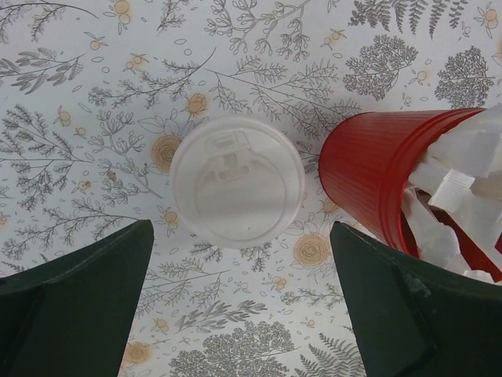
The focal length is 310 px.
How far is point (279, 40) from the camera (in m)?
0.289
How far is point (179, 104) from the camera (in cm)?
29.9
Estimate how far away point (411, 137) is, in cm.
18.0
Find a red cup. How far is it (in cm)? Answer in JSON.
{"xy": [370, 155], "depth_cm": 21.2}
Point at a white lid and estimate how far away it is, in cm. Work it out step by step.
Pixel: (238, 173)
Edges: (173, 194), (303, 168)
Size in the image = sqrt((303 - 173)^2 + (194 - 168)^2) = 133 px
Physical size: about 8.3 cm
Depth = focal length * physical size / size in the image = 310 * 8.3 / 133 = 19.3 cm
